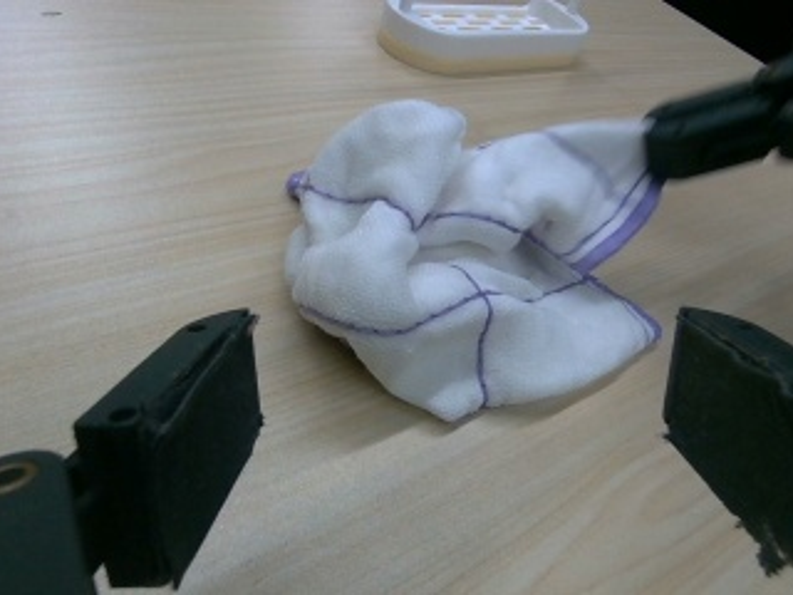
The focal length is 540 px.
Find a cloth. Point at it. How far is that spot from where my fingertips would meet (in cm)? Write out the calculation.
Where the fingertips would meet: pixel (467, 333), depth ≈ 11.4 cm
Cloth: pixel (452, 261), depth ≈ 17.0 cm
Ahead = object depth − fingertip depth = 17.0 − 11.4 = 5.6 cm
Right of the fingertips ≈ 0.0 cm
Down from the fingertips ≈ -1.9 cm
Straight-line distance = √(ahead² + right² + down²) = √(5.6² + 0.0² + (-1.9)²) = 5.9 cm
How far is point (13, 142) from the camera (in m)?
0.197
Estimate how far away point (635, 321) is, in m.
0.213
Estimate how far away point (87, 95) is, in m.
0.227
